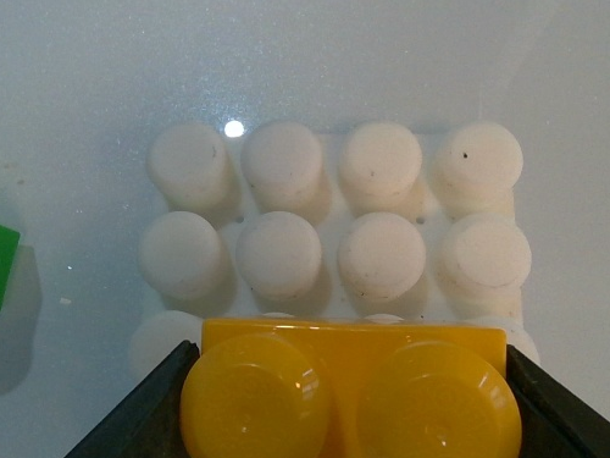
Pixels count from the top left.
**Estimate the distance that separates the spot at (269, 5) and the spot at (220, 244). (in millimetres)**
About 114 mm.

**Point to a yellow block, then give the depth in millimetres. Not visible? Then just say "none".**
(348, 415), 86 mm

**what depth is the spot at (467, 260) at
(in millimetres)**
About 145 mm.

